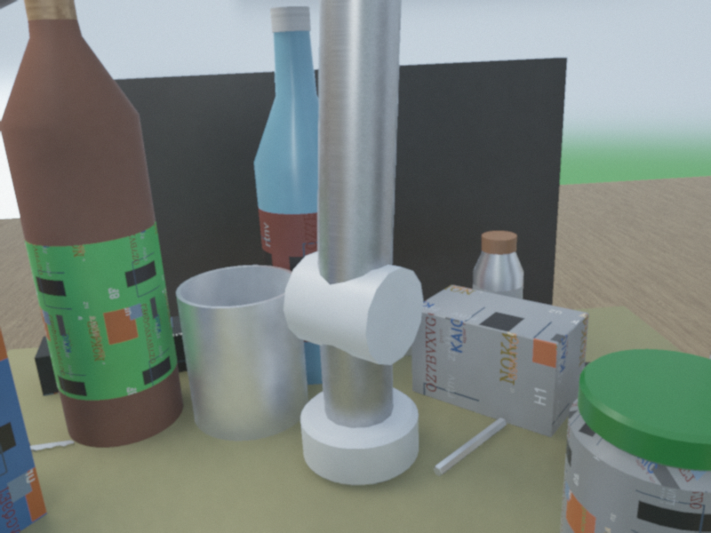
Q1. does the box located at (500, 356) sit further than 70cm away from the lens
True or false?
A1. false

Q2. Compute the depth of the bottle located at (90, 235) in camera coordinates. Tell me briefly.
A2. Roughly 41.0cm.

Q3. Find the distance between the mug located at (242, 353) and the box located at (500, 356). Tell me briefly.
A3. My estimate is 18.5cm.

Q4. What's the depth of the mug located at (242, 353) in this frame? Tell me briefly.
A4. About 43.7cm from the camera.

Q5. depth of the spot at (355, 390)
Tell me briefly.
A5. Its depth is about 39.8cm.

